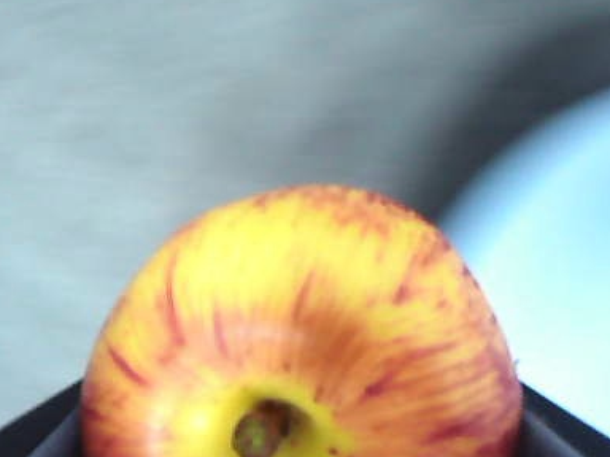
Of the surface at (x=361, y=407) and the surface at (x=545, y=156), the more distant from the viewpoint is the surface at (x=545, y=156).
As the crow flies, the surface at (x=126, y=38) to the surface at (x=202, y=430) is 14.1 centimeters.
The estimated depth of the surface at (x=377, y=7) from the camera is 21.8 centimeters.
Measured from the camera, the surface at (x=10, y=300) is 21.4 centimeters away.
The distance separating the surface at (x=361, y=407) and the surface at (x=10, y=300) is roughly 15.0 centimeters.
